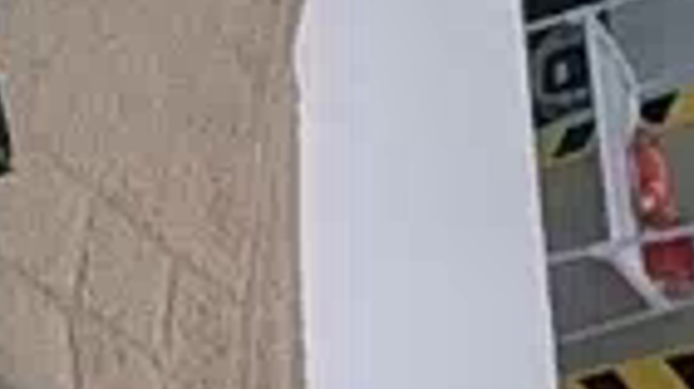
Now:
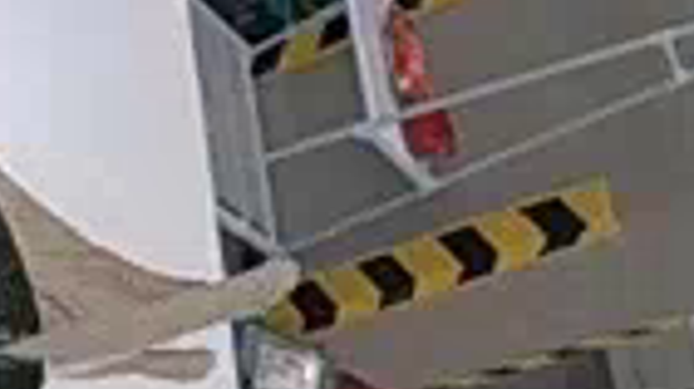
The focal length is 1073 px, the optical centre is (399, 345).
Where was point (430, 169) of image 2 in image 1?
[667, 292]
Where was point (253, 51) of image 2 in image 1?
hidden
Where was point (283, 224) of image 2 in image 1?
hidden
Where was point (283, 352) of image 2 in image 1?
out of view
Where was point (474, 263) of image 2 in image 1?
out of view
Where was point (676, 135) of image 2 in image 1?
out of view
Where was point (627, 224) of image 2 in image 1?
out of view
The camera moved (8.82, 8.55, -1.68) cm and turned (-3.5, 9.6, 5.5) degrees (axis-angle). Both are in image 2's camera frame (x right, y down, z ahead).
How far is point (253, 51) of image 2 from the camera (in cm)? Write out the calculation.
In image 1: hidden, so can't triangulate
Depth by eye ≈ 255.0 cm
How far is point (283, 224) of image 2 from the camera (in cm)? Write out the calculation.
In image 1: hidden, so can't triangulate
Depth by eye ≈ 239.8 cm
